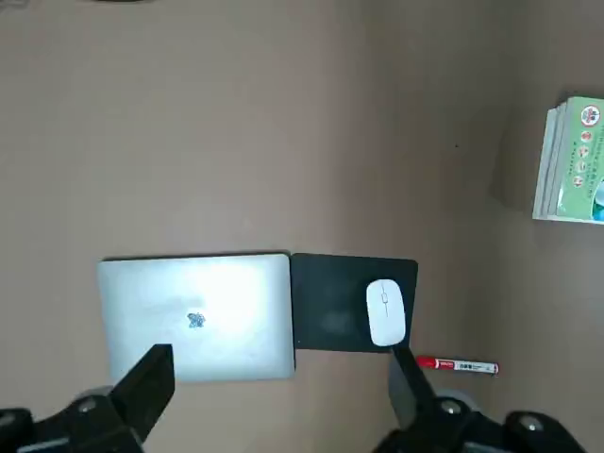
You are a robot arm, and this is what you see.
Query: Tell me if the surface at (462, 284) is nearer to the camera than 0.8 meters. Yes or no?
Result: yes
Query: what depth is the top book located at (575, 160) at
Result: 0.535 meters
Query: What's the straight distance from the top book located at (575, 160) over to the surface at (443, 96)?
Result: 0.214 meters
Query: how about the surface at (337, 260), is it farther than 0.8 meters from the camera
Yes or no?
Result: no
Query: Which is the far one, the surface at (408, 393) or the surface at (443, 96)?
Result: the surface at (443, 96)
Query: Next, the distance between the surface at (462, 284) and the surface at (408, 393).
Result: 0.545 meters
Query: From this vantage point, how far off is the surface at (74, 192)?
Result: 0.567 meters
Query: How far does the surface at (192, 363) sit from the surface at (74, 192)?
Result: 0.330 meters
